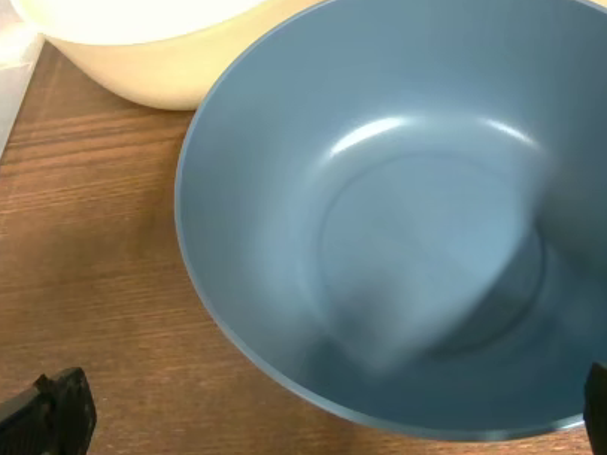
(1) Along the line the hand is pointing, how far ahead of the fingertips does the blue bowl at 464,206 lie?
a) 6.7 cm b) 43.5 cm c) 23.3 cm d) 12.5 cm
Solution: d
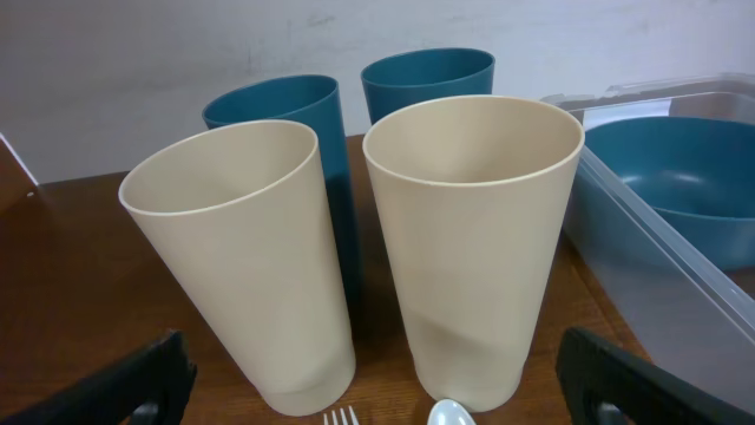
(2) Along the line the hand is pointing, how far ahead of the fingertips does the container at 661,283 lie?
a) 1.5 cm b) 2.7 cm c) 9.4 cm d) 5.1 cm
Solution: c
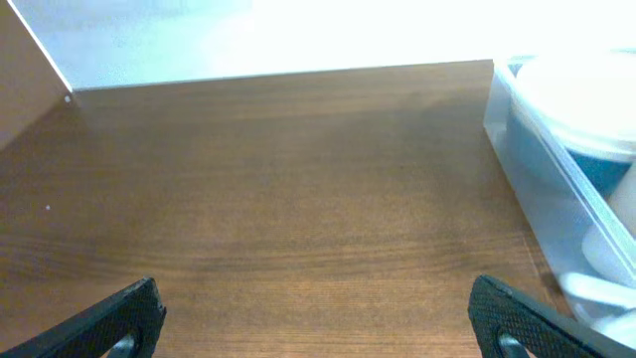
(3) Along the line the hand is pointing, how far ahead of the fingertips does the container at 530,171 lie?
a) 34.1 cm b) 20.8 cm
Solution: b
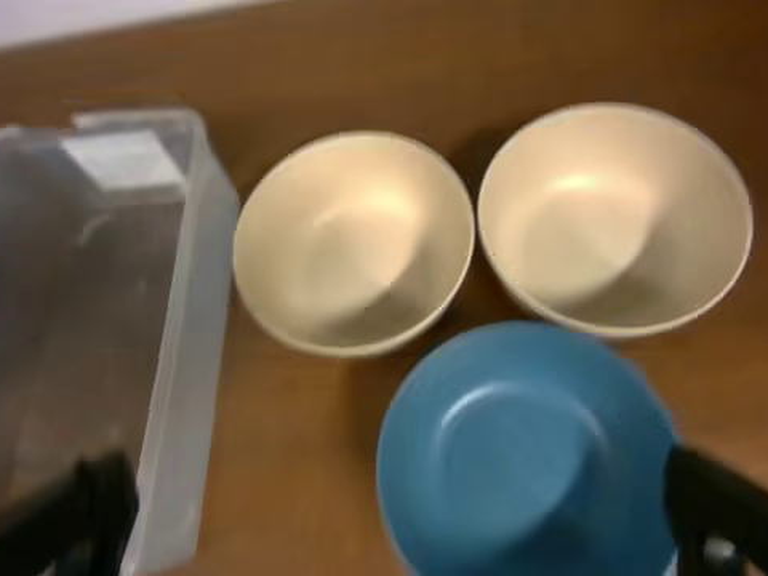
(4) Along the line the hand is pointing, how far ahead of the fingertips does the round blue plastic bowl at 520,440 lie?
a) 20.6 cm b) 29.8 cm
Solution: a
